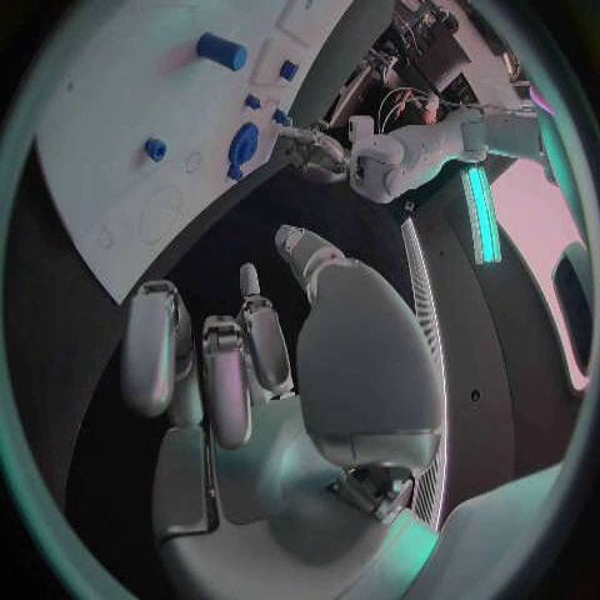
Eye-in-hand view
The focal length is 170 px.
Depth to pixel (229, 168), please. -> Around 23.9 centimetres
Between pixel (360, 236) and pixel (153, 221), what's closest to the camera? -> Pixel (153, 221)
What margin of depth does pixel (263, 159) have over pixel (218, 166)? -> Around 13.4 centimetres
Please estimate how far pixel (263, 159) lies from pixel (435, 234). -> Around 250.9 centimetres
depth of pixel (435, 234) -> Around 178.9 centimetres
From where this photo was taken, how far away is pixel (186, 150)? -> Around 13.3 centimetres
